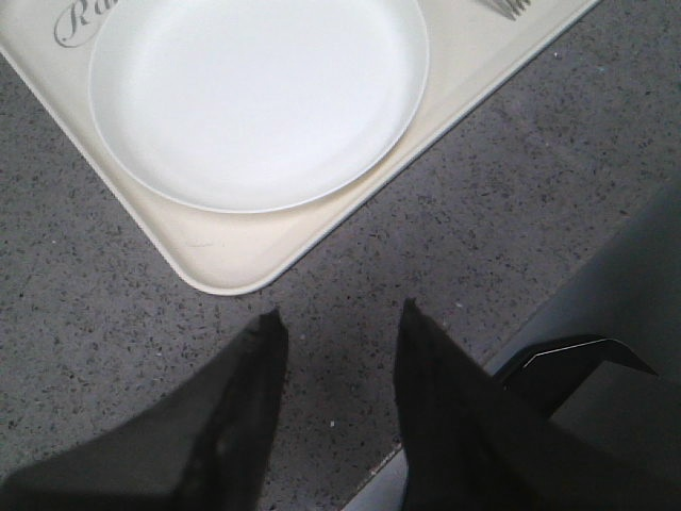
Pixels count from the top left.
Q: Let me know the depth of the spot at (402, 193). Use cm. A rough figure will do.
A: 27 centimetres
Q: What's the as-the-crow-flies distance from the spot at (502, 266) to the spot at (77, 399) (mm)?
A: 213 millimetres
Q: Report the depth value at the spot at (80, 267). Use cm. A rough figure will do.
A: 27 centimetres
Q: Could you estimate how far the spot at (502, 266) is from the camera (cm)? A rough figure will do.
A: 25 centimetres
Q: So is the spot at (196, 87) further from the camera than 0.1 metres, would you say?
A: yes
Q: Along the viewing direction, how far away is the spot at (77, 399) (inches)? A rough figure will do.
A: 10 inches
